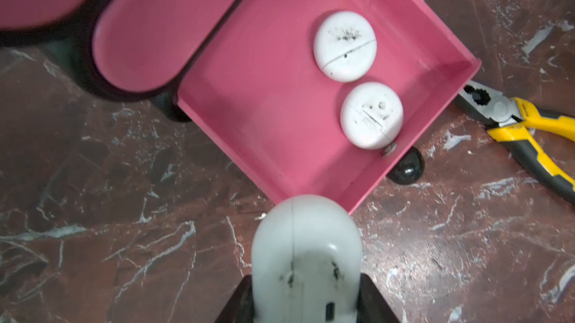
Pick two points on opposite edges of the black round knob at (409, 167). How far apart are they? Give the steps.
Real span ≈ 2.7 cm
Edge pixels: (396, 183), (421, 155)
Span in the image = √((421 − 396)² + (183 − 155)²) = 38 px
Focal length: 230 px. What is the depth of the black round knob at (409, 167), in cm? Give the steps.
Distance from the camera = focal length × real span / span in the image = 230 × 2.7 / 38 = 16.3 cm
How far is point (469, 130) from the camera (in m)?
0.200
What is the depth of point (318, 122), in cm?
19.1
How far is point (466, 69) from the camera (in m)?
0.166
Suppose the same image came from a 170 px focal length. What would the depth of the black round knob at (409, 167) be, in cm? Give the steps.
Distance from the camera = focal length × real span / span in the image = 170 × 2.7 / 38 = 12.1 cm
